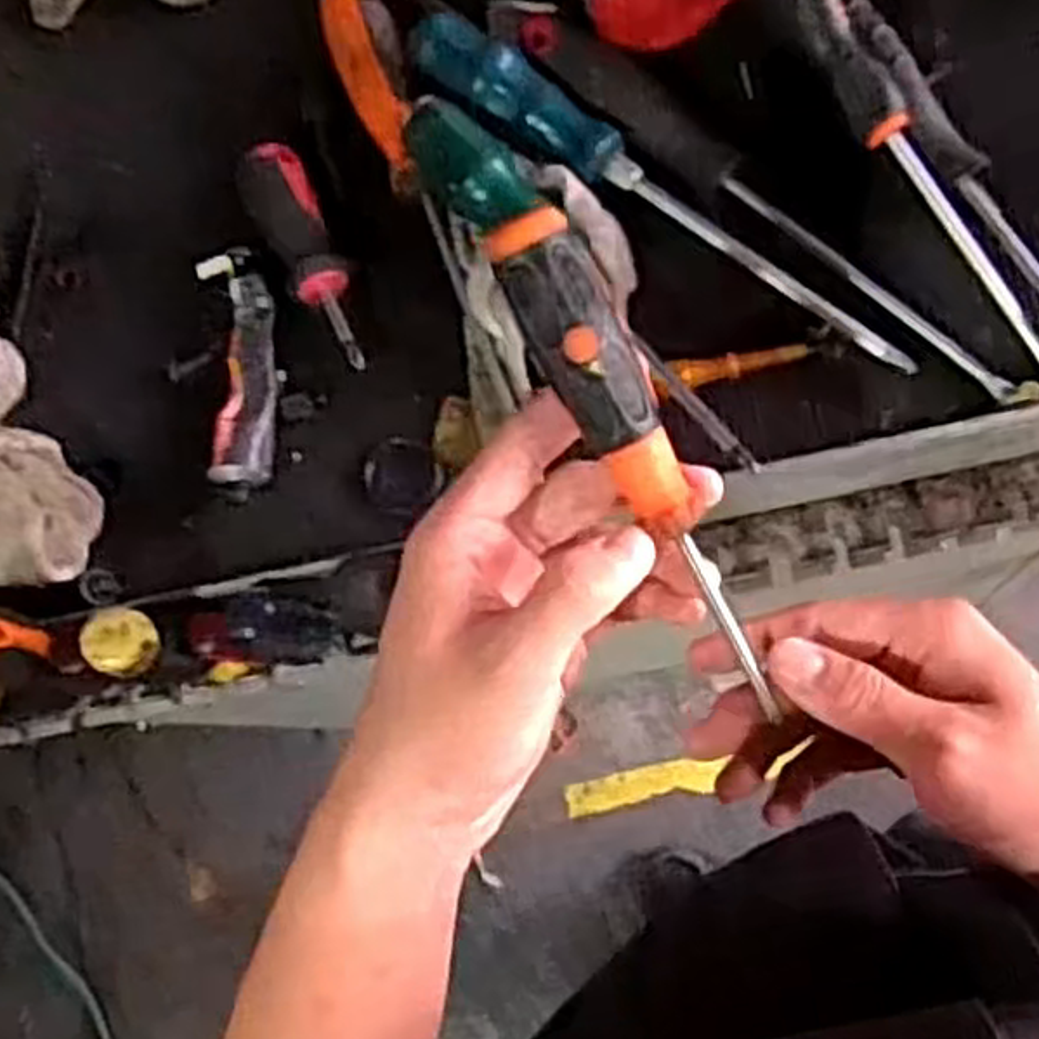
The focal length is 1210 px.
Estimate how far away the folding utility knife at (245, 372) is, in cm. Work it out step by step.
Edge pixels: (234, 251), (248, 493)
Real size across the line of sight ≈ 10.4 cm
Apparent size = √((248 - 234)² + (493 - 251)²) = 242 px
Distance from the camera = focal length × real size / apparent size = 1210 × 10.4 / 242 = 52.0 cm
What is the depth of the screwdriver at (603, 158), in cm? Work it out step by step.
Edge pixels: (414, 30), (914, 372)
Real size across the line of sight ≈ 24.4 cm
Apparent size = √((914 - 414)² + (372 - 30)²) = 606 px
Distance from the camera = focal length × real size / apparent size = 1210 × 24.4 / 606 = 48.7 cm
